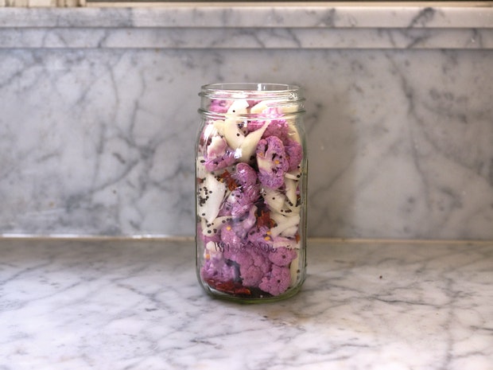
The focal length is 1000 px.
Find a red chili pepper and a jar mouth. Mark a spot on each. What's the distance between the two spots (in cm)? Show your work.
Red chili pepper: at (229, 287), depth ~ 80.4 cm
Jar mouth: at (251, 91), depth ~ 84.9 cm
Offset in the image plane ~ 16.4 cm
Depth offset = 84.9 - 80.4 = 4.5 cm
Distance = sqrt(offset in the image plane**2 + depth offset**2) = sqrt(16.4**2 + 4.5**2) = 17.0 cm
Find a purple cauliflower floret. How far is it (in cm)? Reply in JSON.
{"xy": [242, 191], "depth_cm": 79.2}
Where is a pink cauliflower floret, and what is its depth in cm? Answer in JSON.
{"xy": [271, 161], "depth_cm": 78.8}
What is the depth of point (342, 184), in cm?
95.8
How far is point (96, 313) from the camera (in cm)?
78.3
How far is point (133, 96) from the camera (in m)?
0.949
